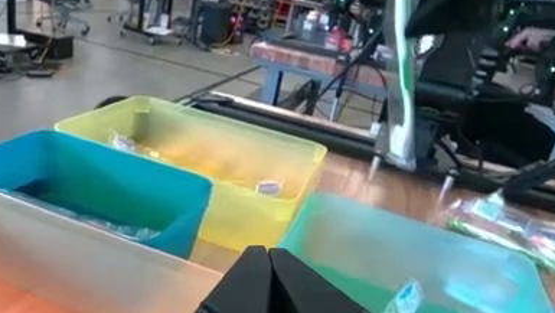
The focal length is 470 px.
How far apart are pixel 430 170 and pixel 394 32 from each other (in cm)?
42.3

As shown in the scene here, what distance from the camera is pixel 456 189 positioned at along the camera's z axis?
75.2cm

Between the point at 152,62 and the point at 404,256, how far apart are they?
522.4cm

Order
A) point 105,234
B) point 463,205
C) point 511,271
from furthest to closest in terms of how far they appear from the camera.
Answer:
point 463,205 > point 511,271 > point 105,234

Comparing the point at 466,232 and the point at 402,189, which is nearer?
the point at 466,232

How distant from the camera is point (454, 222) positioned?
1.996 feet

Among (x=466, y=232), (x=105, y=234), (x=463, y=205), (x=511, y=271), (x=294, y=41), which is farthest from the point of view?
(x=294, y=41)

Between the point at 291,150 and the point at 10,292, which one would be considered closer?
the point at 10,292

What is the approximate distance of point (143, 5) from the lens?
5.321m

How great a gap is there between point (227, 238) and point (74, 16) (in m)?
5.612

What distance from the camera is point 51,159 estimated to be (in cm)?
45.1

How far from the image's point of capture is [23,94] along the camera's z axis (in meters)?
3.699

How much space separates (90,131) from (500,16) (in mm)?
419

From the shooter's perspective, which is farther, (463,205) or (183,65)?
(183,65)

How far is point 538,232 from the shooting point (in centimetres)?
63.4

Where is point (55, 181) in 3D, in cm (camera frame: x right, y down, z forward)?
(-22.9, 2.5, 45.8)

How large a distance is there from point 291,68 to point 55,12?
4162 mm

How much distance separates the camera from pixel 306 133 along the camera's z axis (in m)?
0.839

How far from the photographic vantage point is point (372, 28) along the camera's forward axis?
494mm

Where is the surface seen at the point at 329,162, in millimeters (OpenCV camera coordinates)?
(80, 10, 756)

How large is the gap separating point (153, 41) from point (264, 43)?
396.6 centimetres

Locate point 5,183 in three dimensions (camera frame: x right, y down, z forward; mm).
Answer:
(-249, 24, 401)

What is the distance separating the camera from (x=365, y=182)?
0.703m
